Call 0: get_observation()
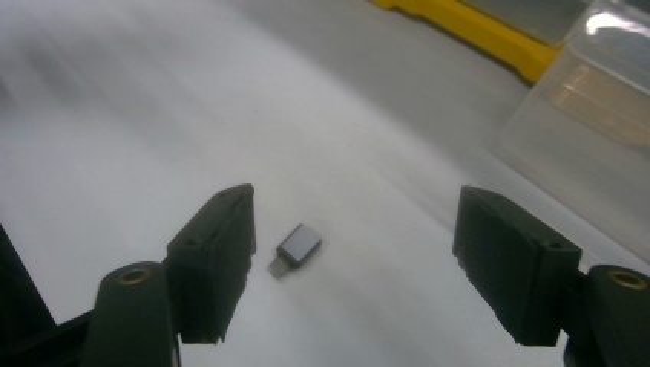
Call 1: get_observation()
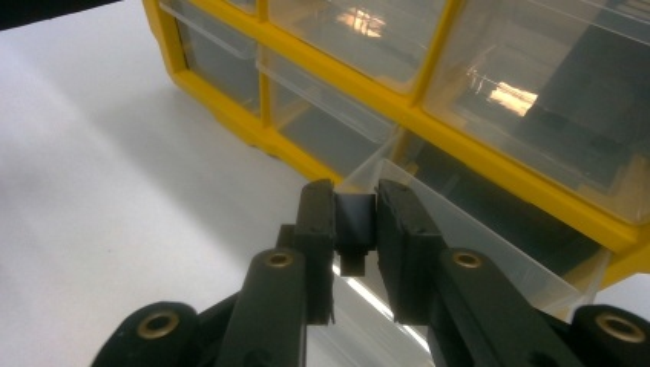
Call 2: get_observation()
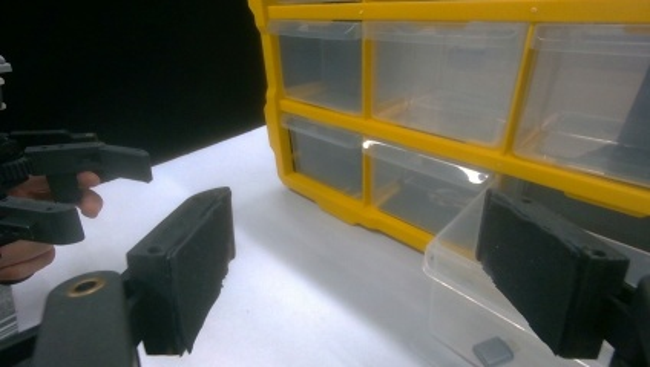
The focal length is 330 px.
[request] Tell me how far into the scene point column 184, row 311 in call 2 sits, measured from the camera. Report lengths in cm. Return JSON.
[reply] {"estimate_cm": 6.6}
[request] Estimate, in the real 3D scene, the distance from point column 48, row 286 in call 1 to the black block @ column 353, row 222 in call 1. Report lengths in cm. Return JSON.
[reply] {"estimate_cm": 23.6}
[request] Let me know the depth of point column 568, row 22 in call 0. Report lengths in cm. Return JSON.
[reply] {"estimate_cm": 19.8}
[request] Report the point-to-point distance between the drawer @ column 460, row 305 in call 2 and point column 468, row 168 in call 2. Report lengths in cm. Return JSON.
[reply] {"estimate_cm": 10.5}
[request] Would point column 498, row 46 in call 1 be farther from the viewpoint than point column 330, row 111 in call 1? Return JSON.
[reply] {"estimate": false}
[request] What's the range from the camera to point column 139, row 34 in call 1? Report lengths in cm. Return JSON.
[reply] {"estimate_cm": 41.3}
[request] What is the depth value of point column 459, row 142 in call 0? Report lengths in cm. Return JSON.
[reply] {"estimate_cm": 20.4}
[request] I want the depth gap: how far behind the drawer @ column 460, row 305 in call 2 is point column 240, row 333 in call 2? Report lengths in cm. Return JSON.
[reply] {"estimate_cm": 7.1}
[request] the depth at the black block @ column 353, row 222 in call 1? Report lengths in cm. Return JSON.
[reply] {"estimate_cm": 9.5}
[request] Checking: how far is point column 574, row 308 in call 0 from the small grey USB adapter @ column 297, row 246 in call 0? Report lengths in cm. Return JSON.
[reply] {"estimate_cm": 11.8}
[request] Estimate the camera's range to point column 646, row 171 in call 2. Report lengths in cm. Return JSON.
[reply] {"estimate_cm": 18.0}
